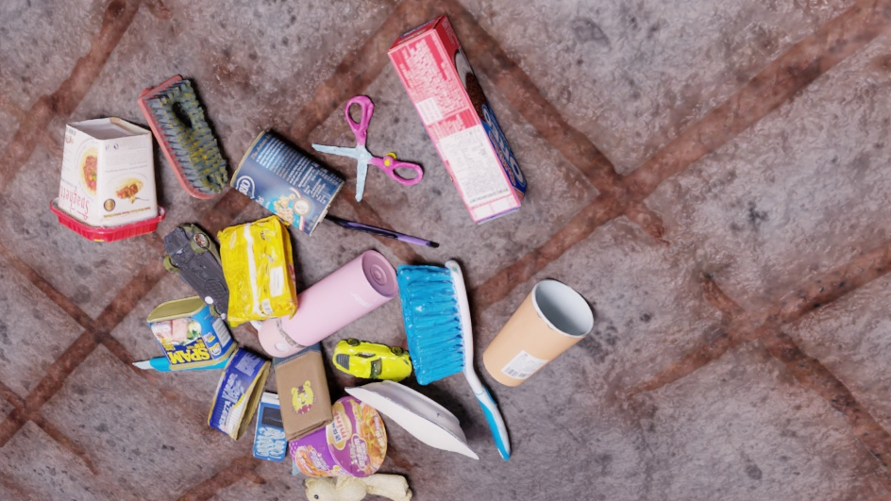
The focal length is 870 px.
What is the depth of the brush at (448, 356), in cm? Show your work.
Edges: (448, 260), (504, 460)
Real span across the line of sight: about 25.5 cm
Span in the image = sqrt((504 - 448)^2 + (460 - 260)^2) = 208 px
Depth = focal length * real span / span in the image = 870 * 25.5 / 208 = 106.7 cm
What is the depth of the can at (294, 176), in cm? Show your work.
Edges: (243, 154), (328, 208)
Real span across the line of sight: about 11.5 cm
Span in the image = sqrt((328 - 243)^2 + (208 - 154)^2) = 101 px
Depth = focal length * real span / span in the image = 870 * 11.5 / 101 = 99.1 cm
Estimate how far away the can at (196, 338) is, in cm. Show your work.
Edges: (177, 299), (208, 367)
Real span across the line of sight: about 10.3 cm
Span in the image = sqrt((208 - 177)^2 + (367 - 299)^2) = 75 px
Depth = focal length * real span / span in the image = 870 * 10.3 / 75 = 119.5 cm
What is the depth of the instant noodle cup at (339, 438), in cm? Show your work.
Edges: (289, 442), (387, 442)
Real span across the line of sight: about 13.4 cm
Span in the image = 387 - 289 = 98 px
Depth = focal length * real span / span in the image = 870 * 13.4 / 98 = 119.0 cm
